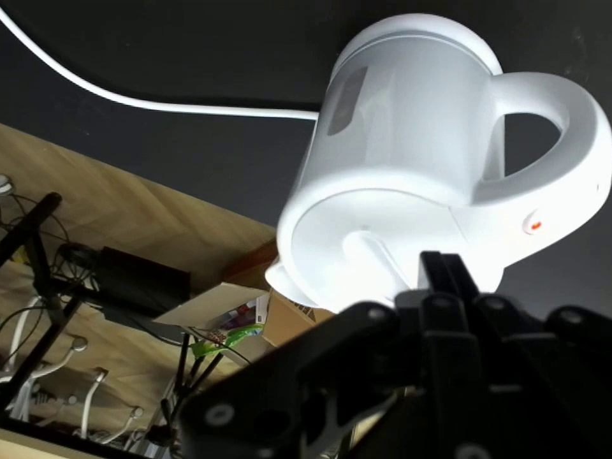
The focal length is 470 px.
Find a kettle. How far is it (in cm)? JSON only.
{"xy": [402, 192], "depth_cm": 21.8}
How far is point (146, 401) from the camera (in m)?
3.009
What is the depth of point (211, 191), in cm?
48.7
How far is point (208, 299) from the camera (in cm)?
142.0
